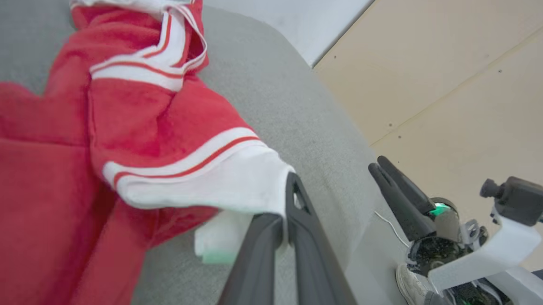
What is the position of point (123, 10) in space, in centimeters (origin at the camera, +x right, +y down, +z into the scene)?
(-14.5, -14.0, 21.9)

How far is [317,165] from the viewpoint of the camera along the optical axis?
0.32 metres

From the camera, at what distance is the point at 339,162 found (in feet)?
1.22

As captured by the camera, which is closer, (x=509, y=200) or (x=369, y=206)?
(x=509, y=200)

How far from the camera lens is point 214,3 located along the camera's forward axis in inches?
23.52

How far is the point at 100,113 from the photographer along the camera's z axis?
0.16 m

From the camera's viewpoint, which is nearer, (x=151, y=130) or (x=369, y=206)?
(x=151, y=130)

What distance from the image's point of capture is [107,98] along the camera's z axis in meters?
0.16

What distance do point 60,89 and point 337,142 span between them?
0.36 m

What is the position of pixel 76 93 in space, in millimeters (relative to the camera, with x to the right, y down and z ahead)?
(-140, -43, 163)

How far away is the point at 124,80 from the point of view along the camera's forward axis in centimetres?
16.9

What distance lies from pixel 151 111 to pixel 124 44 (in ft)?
0.28

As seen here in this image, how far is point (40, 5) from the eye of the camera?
199mm

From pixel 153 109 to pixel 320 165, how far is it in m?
0.23

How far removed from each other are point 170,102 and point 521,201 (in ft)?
0.94

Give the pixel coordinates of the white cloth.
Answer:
(222, 189)

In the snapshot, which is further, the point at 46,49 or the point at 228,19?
the point at 228,19

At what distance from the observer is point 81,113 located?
0.16 meters
